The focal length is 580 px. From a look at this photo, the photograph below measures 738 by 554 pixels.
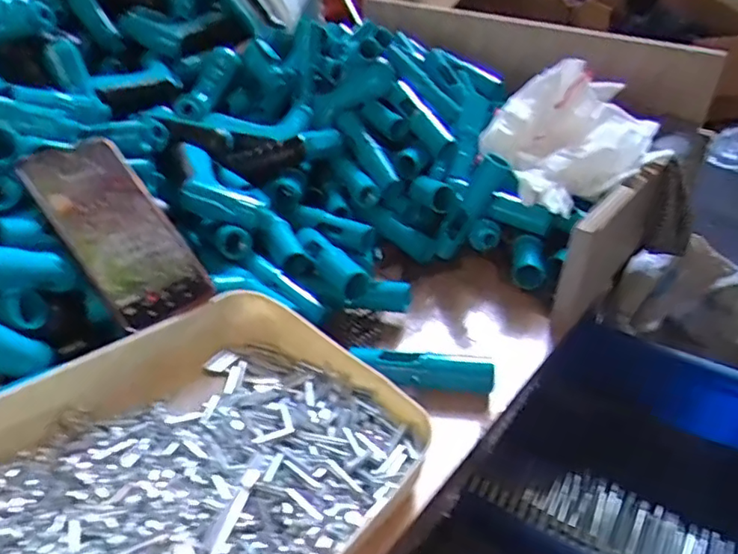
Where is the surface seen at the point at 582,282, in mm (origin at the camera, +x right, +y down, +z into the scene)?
(200, 5, 546)

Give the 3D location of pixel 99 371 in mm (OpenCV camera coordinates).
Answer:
(-188, 65, 405)

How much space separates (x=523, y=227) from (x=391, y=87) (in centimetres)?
23.3

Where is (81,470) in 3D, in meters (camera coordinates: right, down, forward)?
(-0.181, 0.122, 0.366)

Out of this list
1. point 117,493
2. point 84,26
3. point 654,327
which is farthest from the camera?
point 654,327

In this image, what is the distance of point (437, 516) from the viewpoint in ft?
1.320

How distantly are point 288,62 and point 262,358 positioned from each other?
0.430 m

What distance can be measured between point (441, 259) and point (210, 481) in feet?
1.161

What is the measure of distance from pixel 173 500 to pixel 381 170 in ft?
1.381

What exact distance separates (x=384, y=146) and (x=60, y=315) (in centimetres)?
39.7

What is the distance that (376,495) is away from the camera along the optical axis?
14.07 inches

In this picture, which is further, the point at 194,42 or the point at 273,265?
the point at 194,42

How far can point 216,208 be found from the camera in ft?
1.756

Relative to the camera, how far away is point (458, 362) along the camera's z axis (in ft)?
1.573

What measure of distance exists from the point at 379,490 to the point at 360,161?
404 millimetres

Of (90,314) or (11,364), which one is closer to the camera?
(11,364)

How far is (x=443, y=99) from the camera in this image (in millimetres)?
706

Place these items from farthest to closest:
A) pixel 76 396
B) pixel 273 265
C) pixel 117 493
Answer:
pixel 273 265
pixel 76 396
pixel 117 493

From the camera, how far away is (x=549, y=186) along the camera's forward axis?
1.961ft

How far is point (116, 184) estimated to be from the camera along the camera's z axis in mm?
466

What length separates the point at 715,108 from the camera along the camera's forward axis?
159.9 centimetres

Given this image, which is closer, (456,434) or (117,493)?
(117,493)

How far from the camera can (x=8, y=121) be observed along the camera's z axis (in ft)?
1.625
